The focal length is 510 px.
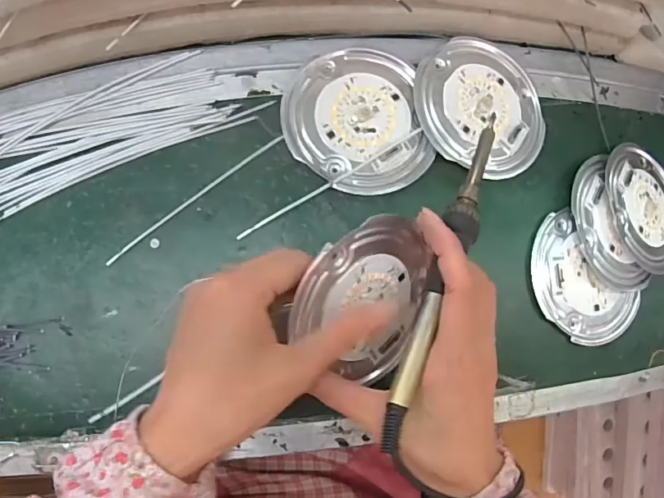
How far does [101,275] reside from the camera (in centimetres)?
30.0

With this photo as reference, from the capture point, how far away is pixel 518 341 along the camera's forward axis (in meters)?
0.333

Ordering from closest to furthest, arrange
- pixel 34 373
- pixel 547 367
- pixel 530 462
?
pixel 34 373
pixel 547 367
pixel 530 462

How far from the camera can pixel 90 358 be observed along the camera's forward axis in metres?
0.294

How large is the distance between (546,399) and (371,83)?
0.255m

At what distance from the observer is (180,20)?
11.91 inches

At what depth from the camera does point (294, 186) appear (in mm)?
324

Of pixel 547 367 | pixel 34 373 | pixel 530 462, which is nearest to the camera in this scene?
pixel 34 373

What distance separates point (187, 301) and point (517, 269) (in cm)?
22.7

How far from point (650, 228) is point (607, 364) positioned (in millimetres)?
116

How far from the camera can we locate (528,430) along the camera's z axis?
45.06 inches

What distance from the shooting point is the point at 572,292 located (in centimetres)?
34.2

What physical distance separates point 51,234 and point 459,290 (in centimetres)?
25.7

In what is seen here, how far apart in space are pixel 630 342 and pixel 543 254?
111 mm

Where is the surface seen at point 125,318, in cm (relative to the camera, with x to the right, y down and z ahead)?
(-13.1, 4.1, 29.9)

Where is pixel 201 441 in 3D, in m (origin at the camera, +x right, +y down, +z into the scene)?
(-0.061, 0.087, 0.215)

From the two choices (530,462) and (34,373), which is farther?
(530,462)

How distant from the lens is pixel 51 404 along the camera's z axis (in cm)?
28.4

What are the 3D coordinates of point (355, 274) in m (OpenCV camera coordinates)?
(0.012, 0.013, 0.268)

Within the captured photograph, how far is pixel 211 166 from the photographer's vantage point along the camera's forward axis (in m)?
0.319

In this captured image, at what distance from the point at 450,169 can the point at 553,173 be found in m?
0.088

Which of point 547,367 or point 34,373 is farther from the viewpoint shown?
point 547,367
